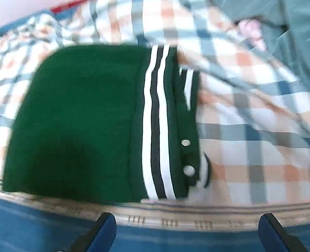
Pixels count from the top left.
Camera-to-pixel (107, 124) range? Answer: 263 mm
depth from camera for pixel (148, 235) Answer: 221 mm
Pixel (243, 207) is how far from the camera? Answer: 227 mm
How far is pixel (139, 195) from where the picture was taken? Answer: 235 mm
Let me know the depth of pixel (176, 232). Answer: 221 mm
